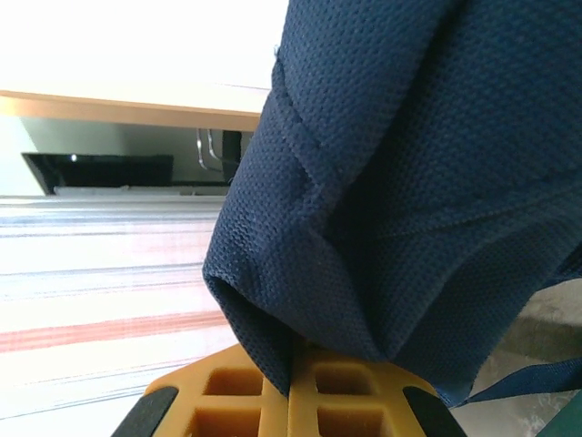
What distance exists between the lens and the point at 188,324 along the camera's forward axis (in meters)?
0.708

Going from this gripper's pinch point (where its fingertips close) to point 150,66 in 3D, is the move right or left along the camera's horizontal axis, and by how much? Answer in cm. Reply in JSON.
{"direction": "left", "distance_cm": 19.2}

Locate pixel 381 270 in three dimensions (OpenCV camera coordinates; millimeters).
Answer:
(16, 10, 64)

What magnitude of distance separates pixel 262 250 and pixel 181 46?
49.0 cm

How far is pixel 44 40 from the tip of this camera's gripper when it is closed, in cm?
50.1

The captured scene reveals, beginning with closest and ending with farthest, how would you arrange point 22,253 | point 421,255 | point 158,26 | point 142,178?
point 421,255
point 158,26
point 22,253
point 142,178

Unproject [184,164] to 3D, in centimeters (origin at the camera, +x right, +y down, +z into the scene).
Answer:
(-94.8, -46.9, 323.8)

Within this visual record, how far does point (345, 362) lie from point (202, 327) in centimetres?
69.6

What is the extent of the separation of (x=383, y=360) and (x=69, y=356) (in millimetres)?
720

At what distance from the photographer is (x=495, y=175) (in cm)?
5.0

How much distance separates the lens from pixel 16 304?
621 mm

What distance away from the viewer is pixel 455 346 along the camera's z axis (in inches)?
3.21

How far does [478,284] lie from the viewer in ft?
0.239

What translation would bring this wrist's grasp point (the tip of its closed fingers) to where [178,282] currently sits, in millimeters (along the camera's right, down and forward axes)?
(-225, 101, 635)

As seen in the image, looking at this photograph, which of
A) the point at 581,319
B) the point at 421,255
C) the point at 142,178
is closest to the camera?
the point at 421,255

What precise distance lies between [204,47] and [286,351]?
0.494 metres

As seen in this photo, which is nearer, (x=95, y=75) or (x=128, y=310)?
(x=95, y=75)

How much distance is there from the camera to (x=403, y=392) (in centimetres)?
6.2

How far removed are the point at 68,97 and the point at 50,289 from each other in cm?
35.1

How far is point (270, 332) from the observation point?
0.068m

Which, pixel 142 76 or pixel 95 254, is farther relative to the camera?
pixel 95 254

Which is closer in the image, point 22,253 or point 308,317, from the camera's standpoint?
point 308,317

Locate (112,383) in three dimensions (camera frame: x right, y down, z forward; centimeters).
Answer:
(-31.4, 29.7, 63.1)

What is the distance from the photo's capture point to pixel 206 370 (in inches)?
2.74

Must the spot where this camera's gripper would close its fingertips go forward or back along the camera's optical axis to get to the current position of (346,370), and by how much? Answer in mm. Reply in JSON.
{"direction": "back", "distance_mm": 22}

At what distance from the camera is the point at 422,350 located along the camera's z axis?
81 mm

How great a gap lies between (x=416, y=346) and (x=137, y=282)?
0.709m
